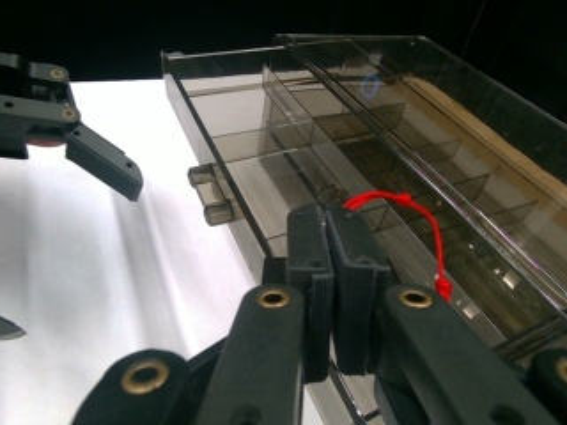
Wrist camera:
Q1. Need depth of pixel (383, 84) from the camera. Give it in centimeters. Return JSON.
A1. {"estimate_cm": 29.5}

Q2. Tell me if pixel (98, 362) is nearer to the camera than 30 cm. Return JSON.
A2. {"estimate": true}

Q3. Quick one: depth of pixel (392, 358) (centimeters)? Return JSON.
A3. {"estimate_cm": 6.9}

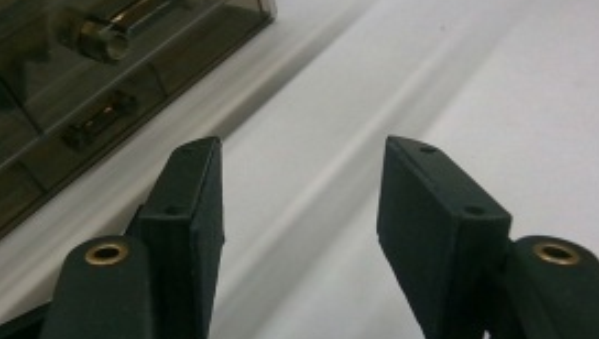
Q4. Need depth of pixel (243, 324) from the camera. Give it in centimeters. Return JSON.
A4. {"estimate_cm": 14.2}

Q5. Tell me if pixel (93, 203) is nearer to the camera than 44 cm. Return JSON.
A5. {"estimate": true}

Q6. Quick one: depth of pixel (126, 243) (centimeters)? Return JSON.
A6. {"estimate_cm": 7.7}

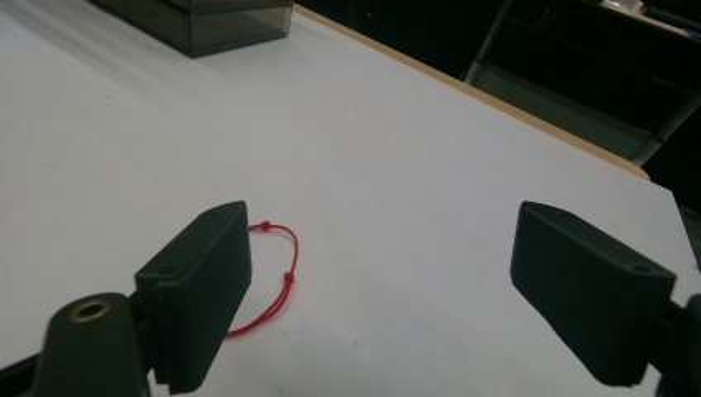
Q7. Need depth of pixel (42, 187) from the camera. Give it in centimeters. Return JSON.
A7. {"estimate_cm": 16.7}

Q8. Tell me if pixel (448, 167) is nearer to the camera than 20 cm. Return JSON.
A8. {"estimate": false}

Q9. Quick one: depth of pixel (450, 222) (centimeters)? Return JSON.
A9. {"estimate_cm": 23.1}

